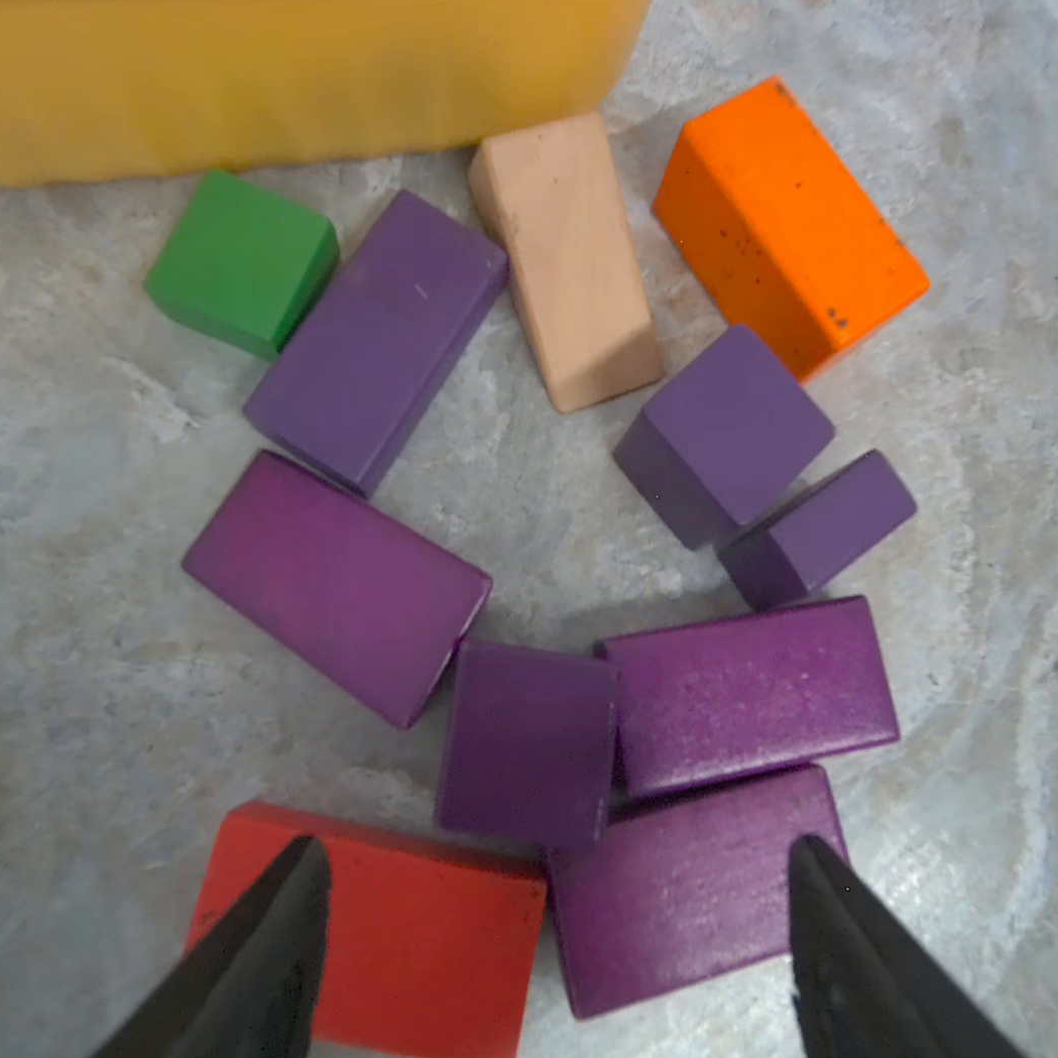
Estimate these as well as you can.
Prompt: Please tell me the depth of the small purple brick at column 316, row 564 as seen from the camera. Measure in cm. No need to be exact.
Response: 13 centimetres

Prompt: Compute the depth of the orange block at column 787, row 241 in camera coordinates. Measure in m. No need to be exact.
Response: 0.15 metres

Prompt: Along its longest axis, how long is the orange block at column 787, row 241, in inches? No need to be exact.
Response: 2 inches

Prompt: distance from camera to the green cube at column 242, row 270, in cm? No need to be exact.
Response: 14 centimetres

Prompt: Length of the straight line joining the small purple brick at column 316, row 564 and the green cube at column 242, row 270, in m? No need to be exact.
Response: 0.06 metres

